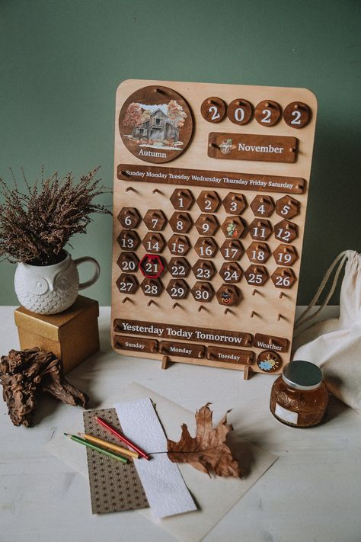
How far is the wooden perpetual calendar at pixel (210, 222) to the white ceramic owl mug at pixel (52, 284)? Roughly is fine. 10 inches
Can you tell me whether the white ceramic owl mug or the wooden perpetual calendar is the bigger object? the wooden perpetual calendar
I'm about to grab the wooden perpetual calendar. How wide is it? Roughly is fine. 11 inches
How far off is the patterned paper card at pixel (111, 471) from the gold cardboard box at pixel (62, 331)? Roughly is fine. 9 inches
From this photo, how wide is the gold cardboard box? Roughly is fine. 5 inches
